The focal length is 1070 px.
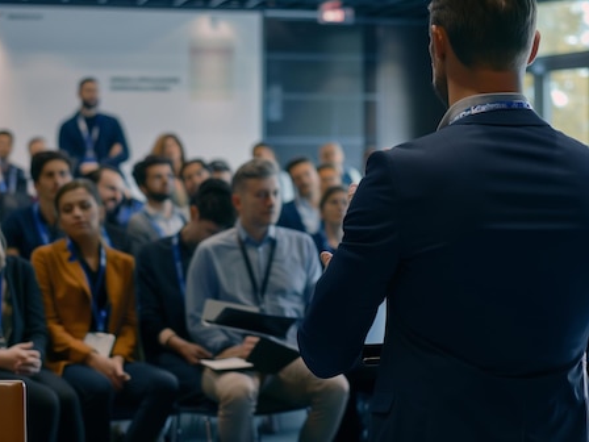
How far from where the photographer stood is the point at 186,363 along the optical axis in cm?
480

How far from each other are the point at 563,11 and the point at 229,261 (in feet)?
34.9

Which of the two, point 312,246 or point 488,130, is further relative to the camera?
point 312,246

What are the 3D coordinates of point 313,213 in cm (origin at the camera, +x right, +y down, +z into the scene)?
(14, -5, 789)

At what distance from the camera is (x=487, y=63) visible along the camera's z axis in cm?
153

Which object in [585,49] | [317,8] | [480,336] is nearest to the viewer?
[480,336]

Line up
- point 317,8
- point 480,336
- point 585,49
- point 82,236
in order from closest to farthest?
1. point 480,336
2. point 82,236
3. point 585,49
4. point 317,8

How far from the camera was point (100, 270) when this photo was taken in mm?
4843

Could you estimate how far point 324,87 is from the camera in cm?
1684

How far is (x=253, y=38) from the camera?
1571 cm

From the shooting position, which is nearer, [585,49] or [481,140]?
[481,140]

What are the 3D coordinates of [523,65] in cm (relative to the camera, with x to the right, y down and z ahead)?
(34, -23, 157)

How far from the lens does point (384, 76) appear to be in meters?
17.3

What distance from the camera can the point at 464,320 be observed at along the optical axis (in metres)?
1.49

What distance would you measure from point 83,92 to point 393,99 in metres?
7.22

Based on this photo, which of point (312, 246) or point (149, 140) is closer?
point (312, 246)

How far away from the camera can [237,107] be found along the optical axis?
15543 mm

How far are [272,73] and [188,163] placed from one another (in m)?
8.36

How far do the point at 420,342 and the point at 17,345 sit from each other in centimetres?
320

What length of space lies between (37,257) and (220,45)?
11038 mm

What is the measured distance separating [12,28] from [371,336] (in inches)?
505

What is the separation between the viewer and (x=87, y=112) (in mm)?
11403

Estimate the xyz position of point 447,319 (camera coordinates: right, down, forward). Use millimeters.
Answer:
(214, 137, 1496)
